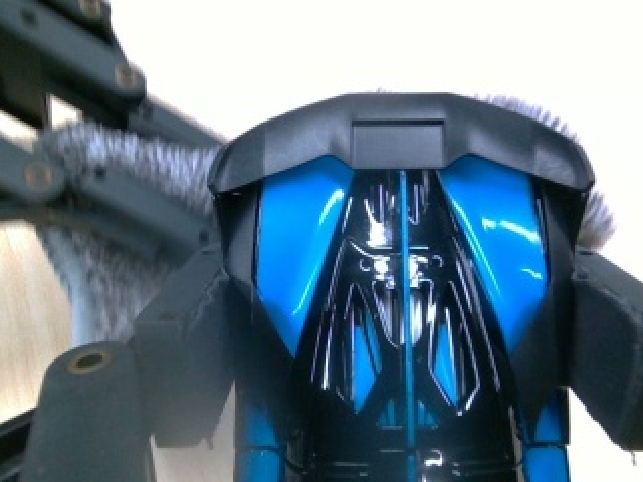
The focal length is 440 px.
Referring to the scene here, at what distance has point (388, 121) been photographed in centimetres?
7.6

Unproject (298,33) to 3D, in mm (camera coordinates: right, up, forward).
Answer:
(-15, 145, 304)

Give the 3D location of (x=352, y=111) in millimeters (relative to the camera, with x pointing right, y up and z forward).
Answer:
(6, 23, 78)

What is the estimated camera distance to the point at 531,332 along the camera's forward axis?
72 millimetres

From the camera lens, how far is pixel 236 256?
8.0 cm

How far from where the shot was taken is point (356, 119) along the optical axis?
0.08 metres

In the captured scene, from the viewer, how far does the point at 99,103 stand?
118mm

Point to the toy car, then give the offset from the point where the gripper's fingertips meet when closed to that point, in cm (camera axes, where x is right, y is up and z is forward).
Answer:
(402, 302), offset (-0.2, -0.2, -3.6)

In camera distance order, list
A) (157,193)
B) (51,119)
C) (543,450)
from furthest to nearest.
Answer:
(51,119) > (157,193) > (543,450)

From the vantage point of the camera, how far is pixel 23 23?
106 mm

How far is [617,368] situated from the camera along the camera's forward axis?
63 millimetres

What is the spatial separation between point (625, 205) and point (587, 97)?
0.246ft

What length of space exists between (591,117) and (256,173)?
0.23 m

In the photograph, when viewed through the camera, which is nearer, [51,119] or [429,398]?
[429,398]

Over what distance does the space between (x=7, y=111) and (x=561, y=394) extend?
0.17m

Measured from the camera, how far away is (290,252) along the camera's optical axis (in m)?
0.08

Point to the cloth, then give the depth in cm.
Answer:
[117, 159], 10.6 cm

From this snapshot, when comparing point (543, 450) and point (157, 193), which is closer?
point (543, 450)

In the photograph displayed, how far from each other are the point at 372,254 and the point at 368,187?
0.48 inches
